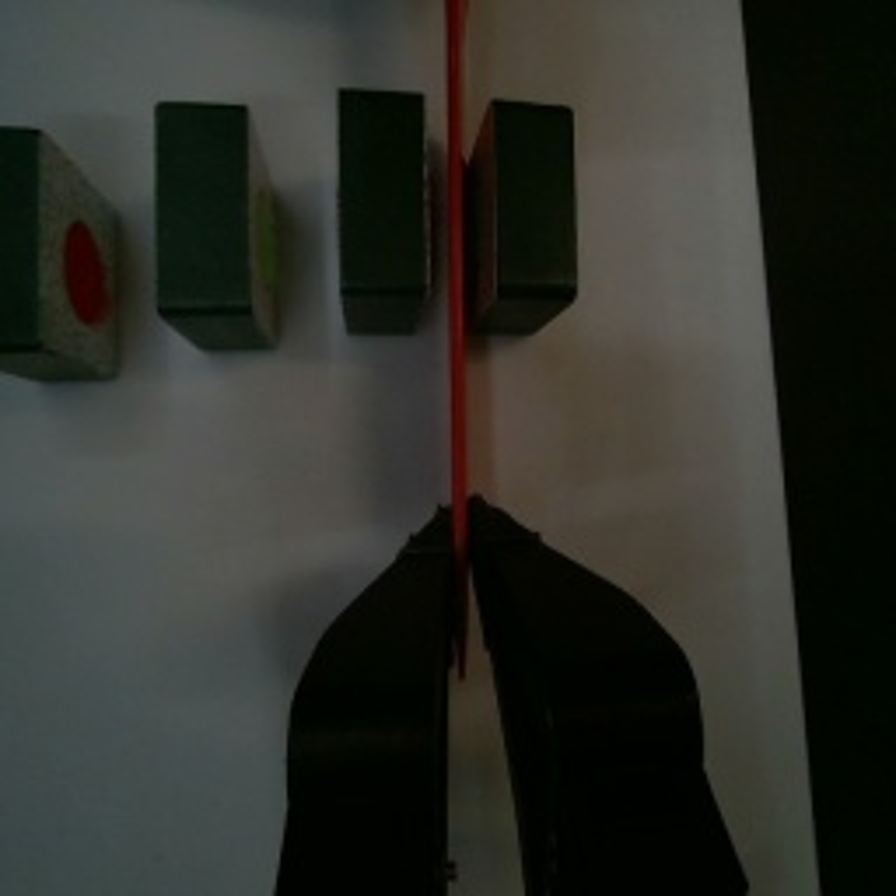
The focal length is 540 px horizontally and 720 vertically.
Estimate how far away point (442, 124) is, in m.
0.156
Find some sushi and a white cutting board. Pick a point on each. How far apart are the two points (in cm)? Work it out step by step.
Sushi: at (379, 211), depth: about 11.3 cm
White cutting board: at (211, 561), depth: about 14.5 cm
Difference across the image: about 7.8 cm
Depth difference = 14.5 - 11.3 = 3.2 cm
Straight-line distance = sqrt(difference across the image^2 + depth difference^2) = sqrt(7.8^2 + 3.2^2) = 8.4 cm
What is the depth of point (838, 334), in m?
0.162
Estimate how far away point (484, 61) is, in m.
0.158
